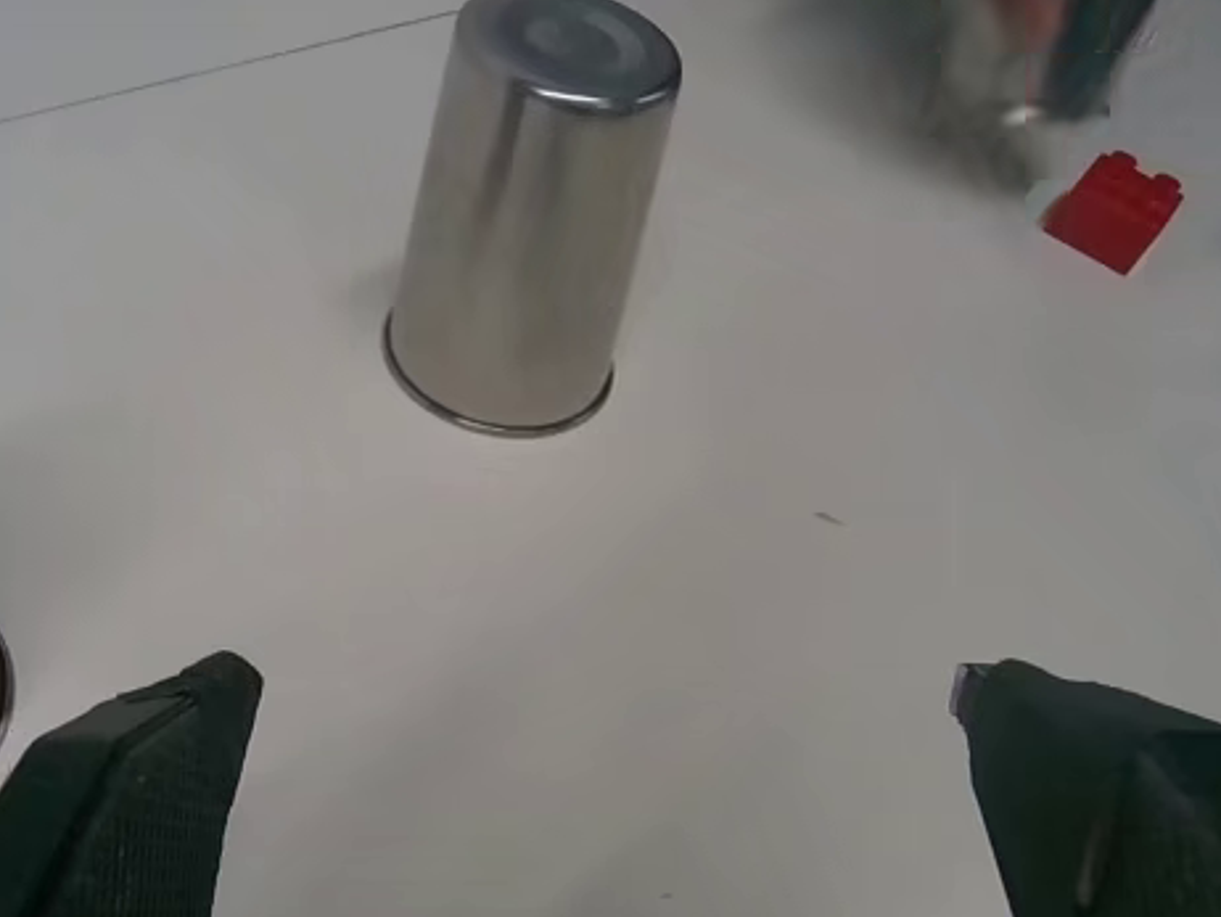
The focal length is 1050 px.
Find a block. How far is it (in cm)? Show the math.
Pixel: (1111, 215)
Opposite edges: (1086, 256), (1136, 163)
Span in the image = √((1136 - 1086)² + (256 - 163)²) = 106 px
Physical span ≈ 3.6 cm
Depth = focal length × physical span / span in the image = 1050 × 3.6 / 106 = 35.7 cm
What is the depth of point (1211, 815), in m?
0.066
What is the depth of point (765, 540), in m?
0.250
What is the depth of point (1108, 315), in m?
0.339
